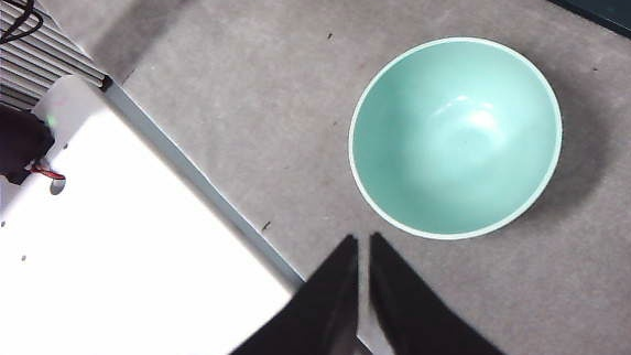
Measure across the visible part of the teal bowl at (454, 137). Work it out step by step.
True size ~ 12.2 cm
Edge pixels: (349, 138), (561, 138)
Size in the image = 561 - 349 = 212 px
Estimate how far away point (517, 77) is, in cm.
29.4
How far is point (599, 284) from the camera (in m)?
0.277
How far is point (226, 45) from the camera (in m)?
0.442
